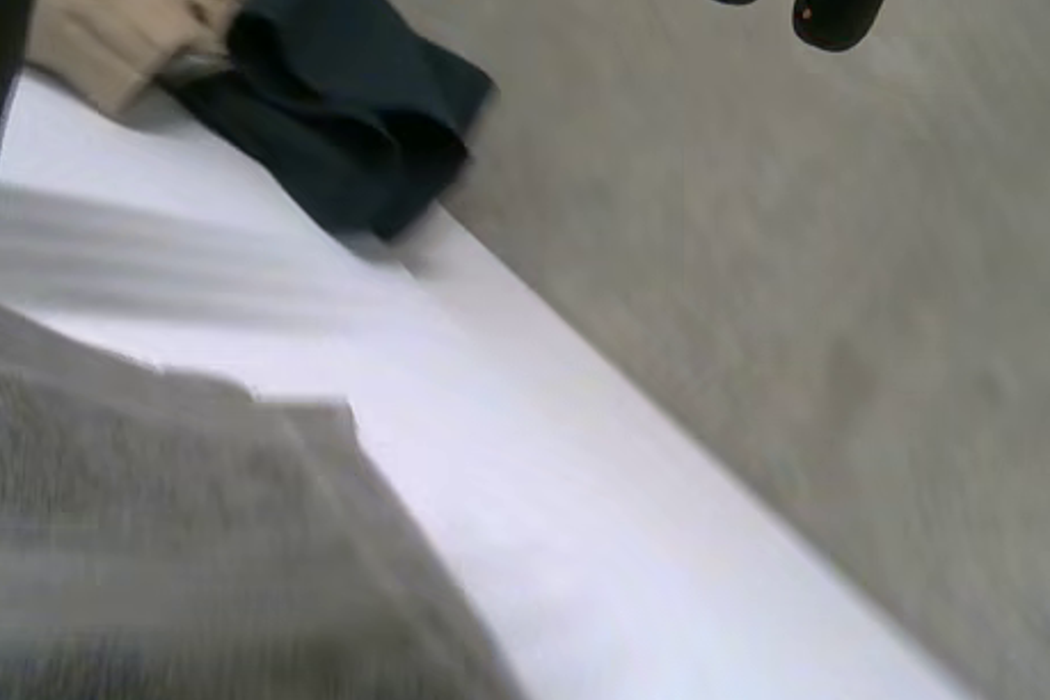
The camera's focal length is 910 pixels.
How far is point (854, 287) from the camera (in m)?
0.603
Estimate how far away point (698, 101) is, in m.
0.691
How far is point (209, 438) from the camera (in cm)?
32.4
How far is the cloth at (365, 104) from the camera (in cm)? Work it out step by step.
Real span ≈ 17.0 cm
Endpoints: (248, 3), (452, 180)
Span in the image = sqrt((452 - 248)^2 + (180 - 3)^2) = 270 px
Distance = focal length * real span / span in the image = 910 * 17.0 / 270 = 57.3 cm
